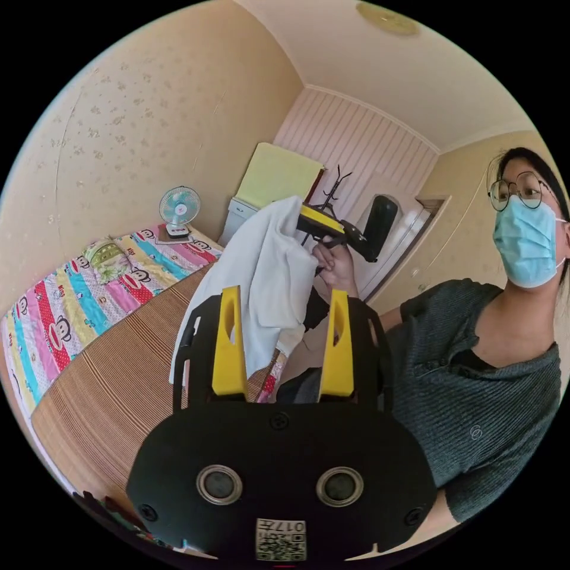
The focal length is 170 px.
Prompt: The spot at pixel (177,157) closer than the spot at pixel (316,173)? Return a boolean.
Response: true

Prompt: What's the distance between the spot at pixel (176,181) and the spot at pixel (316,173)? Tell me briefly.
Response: It comes to 1.85 m.

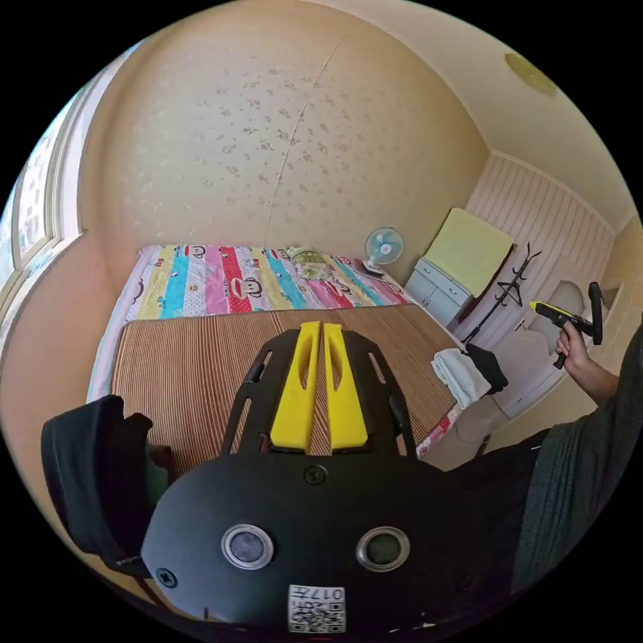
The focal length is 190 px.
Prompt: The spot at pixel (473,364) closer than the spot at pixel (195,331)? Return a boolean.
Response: false

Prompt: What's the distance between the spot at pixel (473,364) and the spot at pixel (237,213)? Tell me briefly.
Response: It comes to 2.23 m.

